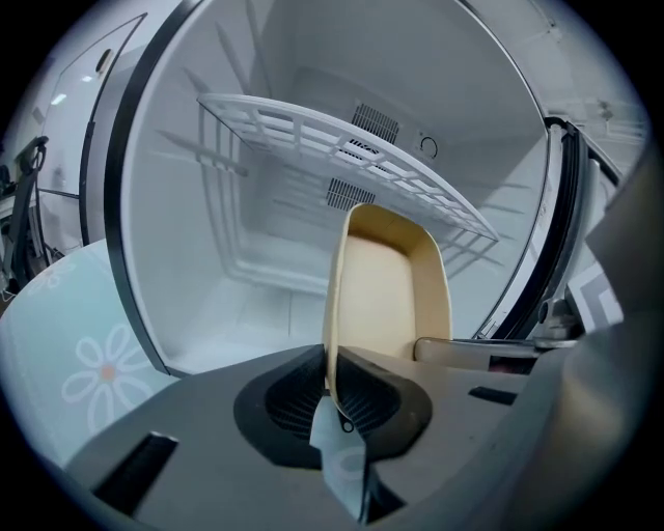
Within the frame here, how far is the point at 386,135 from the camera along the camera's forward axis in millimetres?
227

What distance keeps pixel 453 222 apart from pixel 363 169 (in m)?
0.181

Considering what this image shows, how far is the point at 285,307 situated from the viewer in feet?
0.788

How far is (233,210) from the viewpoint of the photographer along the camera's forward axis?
0.650ft

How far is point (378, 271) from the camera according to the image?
162 millimetres

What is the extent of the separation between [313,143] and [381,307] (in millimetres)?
172

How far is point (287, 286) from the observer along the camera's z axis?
0.920 feet

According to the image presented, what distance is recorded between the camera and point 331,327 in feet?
0.342

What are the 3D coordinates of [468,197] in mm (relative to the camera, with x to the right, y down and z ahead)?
(240, -120, 211)

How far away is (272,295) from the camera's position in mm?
248

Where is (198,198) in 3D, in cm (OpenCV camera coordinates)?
(-12.0, -6.1, 11.0)

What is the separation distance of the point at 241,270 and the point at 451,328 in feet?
1.048

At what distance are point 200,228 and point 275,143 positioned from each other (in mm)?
120

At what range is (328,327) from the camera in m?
0.108

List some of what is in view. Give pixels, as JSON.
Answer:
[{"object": "white wire shelf", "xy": [341, 156]}]

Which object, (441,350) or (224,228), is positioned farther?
(224,228)

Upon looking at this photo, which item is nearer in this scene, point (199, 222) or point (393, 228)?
point (199, 222)

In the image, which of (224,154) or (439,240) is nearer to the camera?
(224,154)
